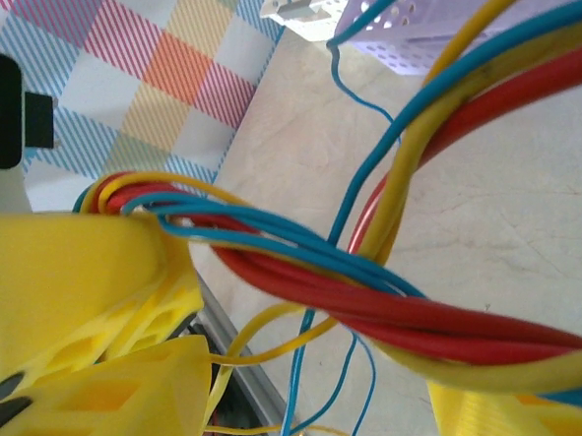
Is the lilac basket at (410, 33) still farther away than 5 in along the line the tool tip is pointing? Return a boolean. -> True
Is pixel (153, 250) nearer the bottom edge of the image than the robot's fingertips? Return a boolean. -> False.
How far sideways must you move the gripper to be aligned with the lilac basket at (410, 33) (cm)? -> Right: 6.7 cm.
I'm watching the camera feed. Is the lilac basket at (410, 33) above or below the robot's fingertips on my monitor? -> Above.
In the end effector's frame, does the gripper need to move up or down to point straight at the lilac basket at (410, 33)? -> Up.
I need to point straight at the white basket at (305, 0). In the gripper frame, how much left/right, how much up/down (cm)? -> Left: 0.9 cm, up: 9.0 cm.
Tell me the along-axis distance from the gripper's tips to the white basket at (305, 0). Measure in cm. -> 40.8 cm.
